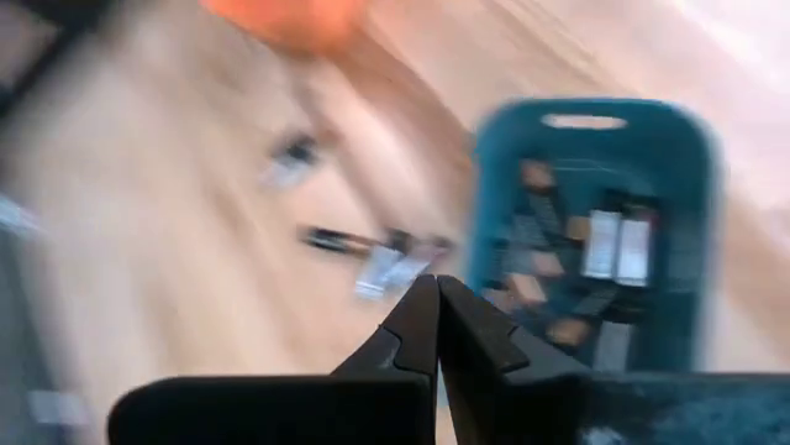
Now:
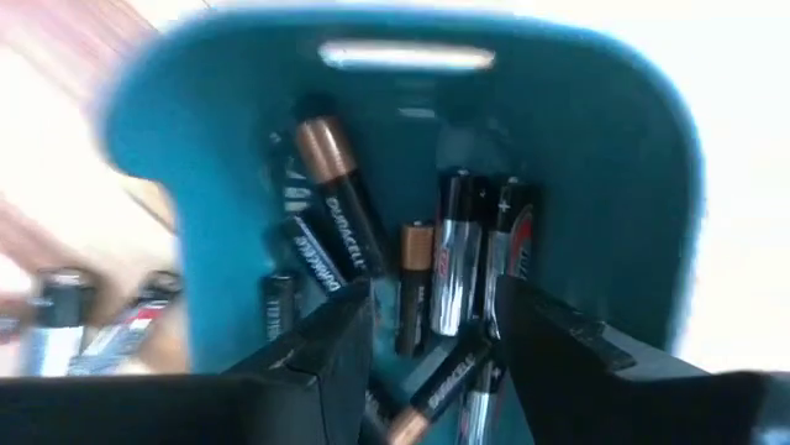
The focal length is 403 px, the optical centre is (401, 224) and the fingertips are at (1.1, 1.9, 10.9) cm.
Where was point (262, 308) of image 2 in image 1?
[492, 253]
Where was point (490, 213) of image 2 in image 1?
[624, 209]
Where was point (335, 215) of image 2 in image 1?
[538, 207]
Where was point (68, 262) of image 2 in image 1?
[397, 223]
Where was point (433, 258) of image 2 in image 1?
[586, 233]
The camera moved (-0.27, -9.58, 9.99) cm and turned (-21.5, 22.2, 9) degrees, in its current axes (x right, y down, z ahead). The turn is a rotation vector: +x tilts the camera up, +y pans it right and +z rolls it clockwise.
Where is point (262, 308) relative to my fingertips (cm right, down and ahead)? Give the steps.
Same point in image 1: (492, 253)
Lens distortion: small
With the camera's turn undone = (492, 253) rotated by (21.5, -22.2, -9) degrees = (324, 94)
Disparity in y = 94 - 308 = -214 px
Pixels from centre = 94 - 224 = -130 px
Depth = (focal length * move down - pixels from centre * move ahead) / disparity = (403 * (-9.58) - (-130) * 9.99) / (-214) = (-3860.74 - (-1298.7)) / (-214) = -2562.04 / (-214) = 12.0 cm
Right of the camera = (x - centre x) * depth / focal length = (262 - 401) * 12.0 / 403 = -4.1 cm
Down from the camera = (y - centre y) * depth / focal length = (308 - 224) * 12.0 / 403 = 2.5 cm
Offset = (right, down, depth) - fingertips = (-4.1, 2.5, 12.0) - (1.1, 1.9, 10.9) = (-5.2, 0.6, 1.1) cm
Between the fingers? no
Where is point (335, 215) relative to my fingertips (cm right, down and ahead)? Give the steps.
Same point in image 1: (538, 207)
Lens distortion: small
With the camera's turn undone = (538, 207) rotated by (21.5, -22.2, -9) degrees = (364, 39)
Disparity in y = 39 - 215 = -176 px
Pixels from centre = 39 - 224 = -185 px
Depth = (focal length * move down - pixels from centre * move ahead) / disparity = (403 * (-9.58) - (-185) * 9.99) / (-176) = (-3860.74 - (-1848.15)) / (-176) = -2012.59 / (-176) = 11.4 cm
Right of the camera = (x - centre x) * depth / focal length = (335 - 401) * 11.4 / 403 = -1.9 cm
Down from the camera = (y - centre y) * depth / focal length = (215 - 224) * 11.4 / 403 = -0.3 cm
Offset = (right, down, depth) - fingertips = (-1.9, -0.3, 11.4) - (1.1, 1.9, 10.9) = (-3.0, -2.2, 0.5) cm
Between the fingers? maybe
